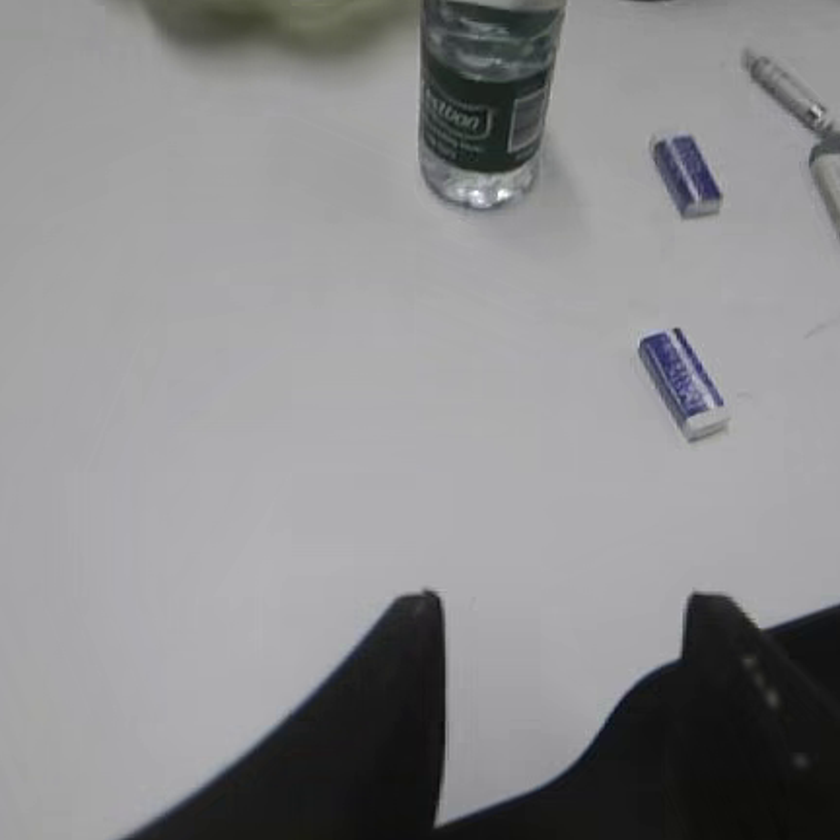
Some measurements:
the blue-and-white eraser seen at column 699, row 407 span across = 2 cm
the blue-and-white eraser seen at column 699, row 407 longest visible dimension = 5 cm
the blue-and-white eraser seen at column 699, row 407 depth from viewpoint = 41 cm
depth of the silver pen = 53 cm
